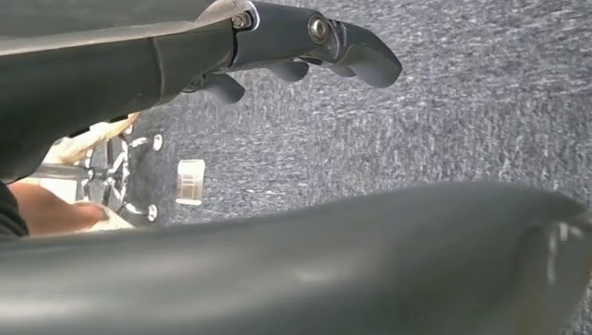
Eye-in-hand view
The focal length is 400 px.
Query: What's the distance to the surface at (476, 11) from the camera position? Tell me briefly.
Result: The surface at (476, 11) sits 0.580 metres from the camera.
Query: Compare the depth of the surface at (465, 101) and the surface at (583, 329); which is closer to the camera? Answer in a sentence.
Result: Of the surface at (465, 101) and the surface at (583, 329), the one in front from the camera's view is the surface at (583, 329).
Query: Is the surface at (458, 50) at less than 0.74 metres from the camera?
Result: Yes
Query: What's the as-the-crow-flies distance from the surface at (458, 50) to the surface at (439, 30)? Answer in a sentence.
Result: From the surface at (458, 50) to the surface at (439, 30) it is 0.048 metres.
